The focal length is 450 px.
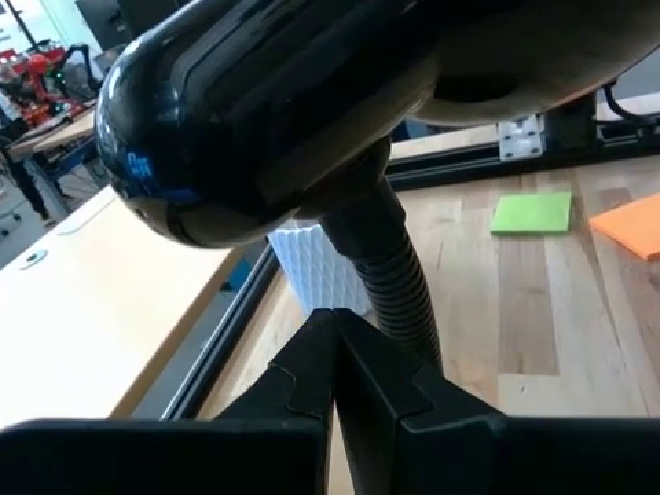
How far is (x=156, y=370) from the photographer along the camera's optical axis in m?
0.541

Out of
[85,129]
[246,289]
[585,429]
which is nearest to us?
[585,429]

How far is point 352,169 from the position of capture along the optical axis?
102mm

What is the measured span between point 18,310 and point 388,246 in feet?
2.943

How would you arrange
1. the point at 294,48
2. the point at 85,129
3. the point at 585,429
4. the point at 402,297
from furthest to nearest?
the point at 85,129
the point at 402,297
the point at 294,48
the point at 585,429

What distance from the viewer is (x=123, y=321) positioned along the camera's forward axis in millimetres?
635

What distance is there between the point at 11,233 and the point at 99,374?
144.16 inches

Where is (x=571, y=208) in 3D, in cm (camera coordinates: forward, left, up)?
(49.8, -25.8, 4.2)

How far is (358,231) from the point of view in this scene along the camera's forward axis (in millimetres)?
114

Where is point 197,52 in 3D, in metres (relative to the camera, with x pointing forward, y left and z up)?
(0.084, 0.026, 0.038)

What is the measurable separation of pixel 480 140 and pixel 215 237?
2.108ft

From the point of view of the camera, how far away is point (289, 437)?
0.112 ft

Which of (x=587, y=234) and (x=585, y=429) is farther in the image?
(x=587, y=234)

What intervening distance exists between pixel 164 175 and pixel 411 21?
0.056m

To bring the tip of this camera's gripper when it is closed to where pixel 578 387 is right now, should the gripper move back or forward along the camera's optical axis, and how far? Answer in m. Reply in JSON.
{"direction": "forward", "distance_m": 0.225}

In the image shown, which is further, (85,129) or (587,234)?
(85,129)

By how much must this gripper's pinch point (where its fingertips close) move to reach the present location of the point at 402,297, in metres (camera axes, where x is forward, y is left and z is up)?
(0.015, -0.018, 0.006)

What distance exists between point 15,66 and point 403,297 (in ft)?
12.502

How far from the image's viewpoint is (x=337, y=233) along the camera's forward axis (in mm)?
115

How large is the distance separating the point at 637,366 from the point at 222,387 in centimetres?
35.0

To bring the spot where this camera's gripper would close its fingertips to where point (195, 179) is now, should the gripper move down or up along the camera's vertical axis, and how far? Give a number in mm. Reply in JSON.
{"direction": "up", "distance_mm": 33}

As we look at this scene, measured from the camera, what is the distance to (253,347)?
1.553 feet

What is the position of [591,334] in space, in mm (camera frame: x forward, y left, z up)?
(367, -207, -69)

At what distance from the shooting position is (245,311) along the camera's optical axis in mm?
512

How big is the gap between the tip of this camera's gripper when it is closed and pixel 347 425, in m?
0.027

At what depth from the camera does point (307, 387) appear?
6.6 cm

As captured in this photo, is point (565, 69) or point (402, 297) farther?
point (402, 297)
